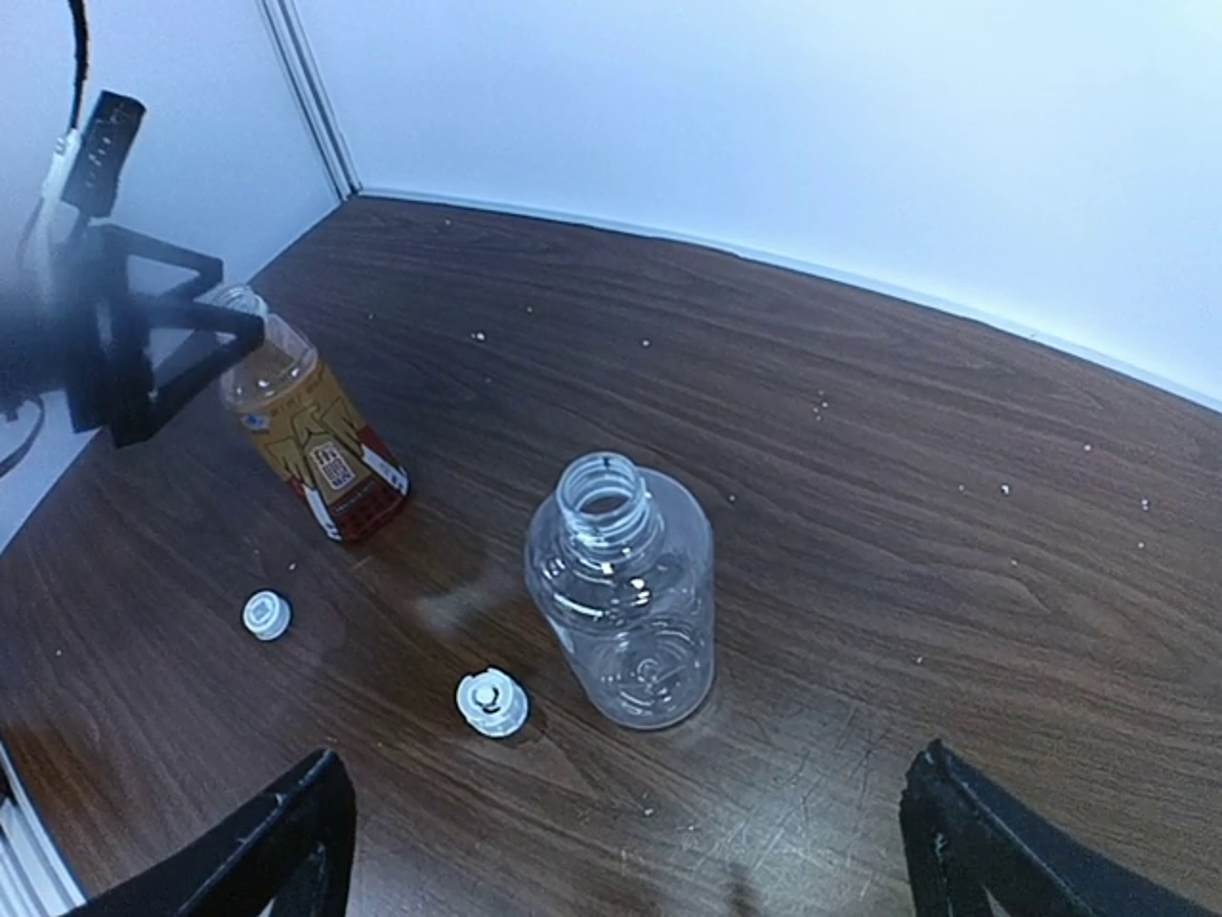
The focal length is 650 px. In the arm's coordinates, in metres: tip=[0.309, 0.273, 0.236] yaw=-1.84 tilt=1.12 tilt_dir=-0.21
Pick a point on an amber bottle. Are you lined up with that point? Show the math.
Amber bottle: pixel (316, 446)
Going straight down, the gripper lands at: (695, 875)
Error right in the image ≈ -0.193 m
Error up in the image ≈ 0.208 m
Image right, in the arm's axes = (cos(yaw), sin(yaw)) = (cos(-1.84), sin(-1.84)) = (-0.266, -0.964)
Image up, in the arm's axes = (-sin(yaw), cos(yaw)) = (0.964, -0.266)
Move = error right * image right + error up * image up = -0.193 * (-0.266, -0.964) + 0.208 * (0.964, -0.266) = (0.252, 0.131) m
New position = tip + move = (0.309, 0.273) + (0.252, 0.131) = (0.561, 0.404) m
Distance to move = sqrt(0.252^2 + 0.131^2) = 0.284 m
Lined up (within 0.02 m)? 0.284 >= 0.02, so no
